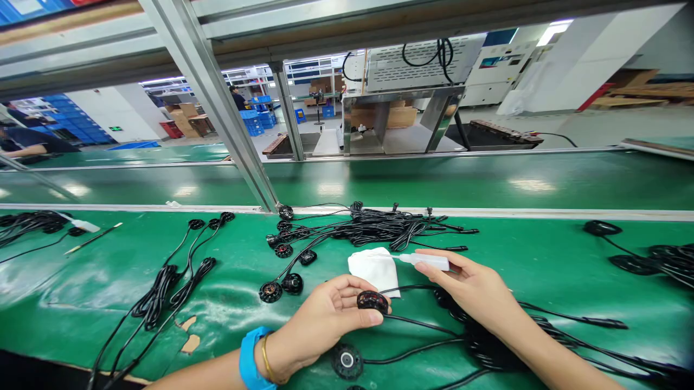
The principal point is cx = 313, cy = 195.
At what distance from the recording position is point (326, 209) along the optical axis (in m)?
0.49

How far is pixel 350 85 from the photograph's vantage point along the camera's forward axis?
86.7cm

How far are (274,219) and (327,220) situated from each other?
0.513 feet

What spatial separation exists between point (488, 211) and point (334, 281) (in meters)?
0.48

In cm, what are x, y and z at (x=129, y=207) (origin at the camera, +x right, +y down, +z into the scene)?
(-70.8, 6.2, 65.4)

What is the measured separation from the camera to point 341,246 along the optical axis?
40.0 cm

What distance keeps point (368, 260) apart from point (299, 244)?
0.524 ft

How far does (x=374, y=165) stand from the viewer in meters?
0.84

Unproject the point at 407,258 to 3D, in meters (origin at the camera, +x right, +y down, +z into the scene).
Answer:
(0.156, 0.139, 0.280)

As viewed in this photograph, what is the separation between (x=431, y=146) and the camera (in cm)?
74.6

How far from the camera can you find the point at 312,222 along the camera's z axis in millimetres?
463

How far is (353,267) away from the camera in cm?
32.7

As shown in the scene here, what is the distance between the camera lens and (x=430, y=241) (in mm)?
375

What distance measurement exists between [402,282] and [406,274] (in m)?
0.02

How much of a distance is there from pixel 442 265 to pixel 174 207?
0.77 metres

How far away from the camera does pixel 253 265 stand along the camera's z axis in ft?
1.21

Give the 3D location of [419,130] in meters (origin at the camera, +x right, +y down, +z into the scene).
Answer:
(0.682, -0.542, 1.087)
